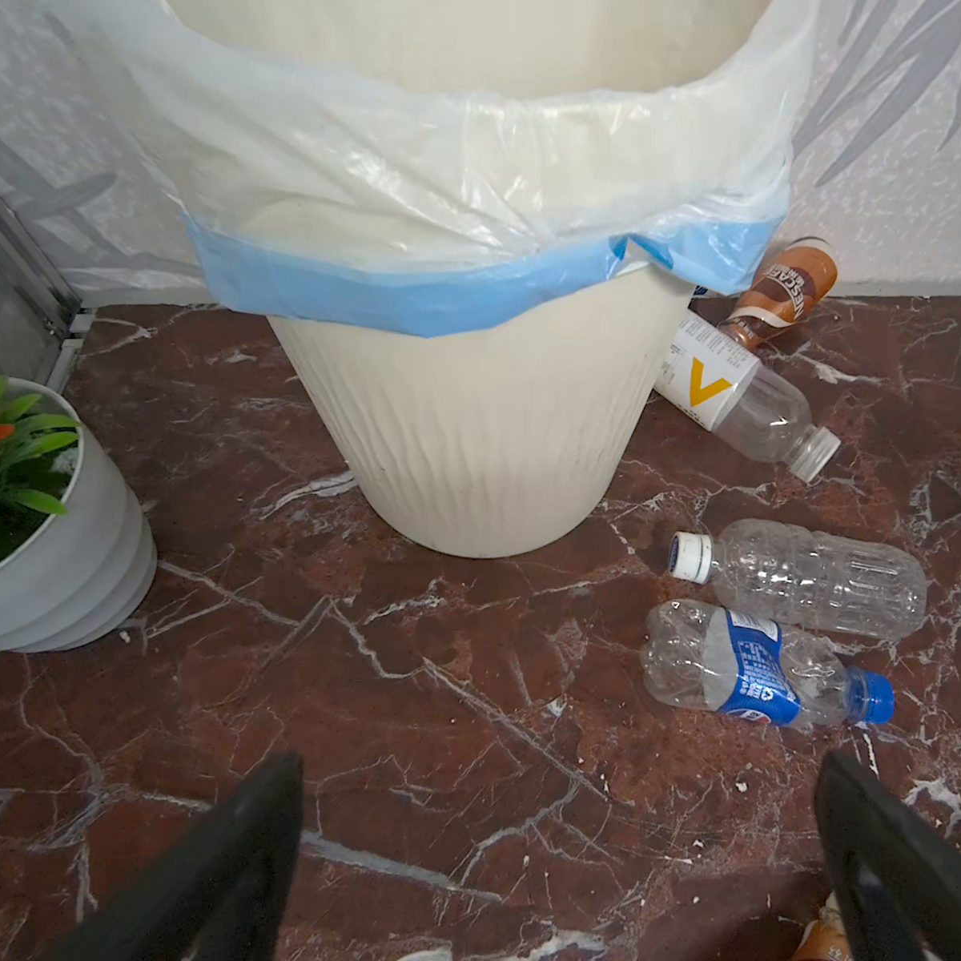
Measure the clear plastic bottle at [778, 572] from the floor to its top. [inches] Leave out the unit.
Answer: 2.4
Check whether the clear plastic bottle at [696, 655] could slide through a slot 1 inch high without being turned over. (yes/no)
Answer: No
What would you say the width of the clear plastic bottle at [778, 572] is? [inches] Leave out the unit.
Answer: 2.3
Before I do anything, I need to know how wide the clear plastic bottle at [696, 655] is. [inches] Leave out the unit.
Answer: 2.3
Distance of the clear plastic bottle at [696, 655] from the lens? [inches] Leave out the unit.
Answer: 12.7
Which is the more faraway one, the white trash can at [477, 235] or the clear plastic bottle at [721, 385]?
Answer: clear plastic bottle
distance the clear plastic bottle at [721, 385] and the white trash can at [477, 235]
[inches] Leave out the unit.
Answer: 11.9
